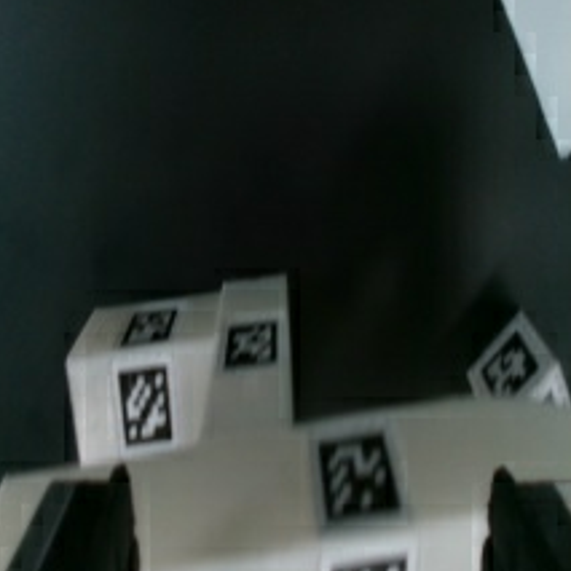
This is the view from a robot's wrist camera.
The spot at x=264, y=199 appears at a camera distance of 0.191 m.
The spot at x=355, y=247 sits 0.198 m from the camera.
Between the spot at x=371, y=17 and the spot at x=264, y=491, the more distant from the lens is the spot at x=371, y=17.
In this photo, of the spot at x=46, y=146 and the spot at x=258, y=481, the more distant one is the spot at x=46, y=146.
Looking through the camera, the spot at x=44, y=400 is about 0.208 m away.
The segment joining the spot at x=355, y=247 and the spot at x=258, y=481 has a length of 0.097 m.
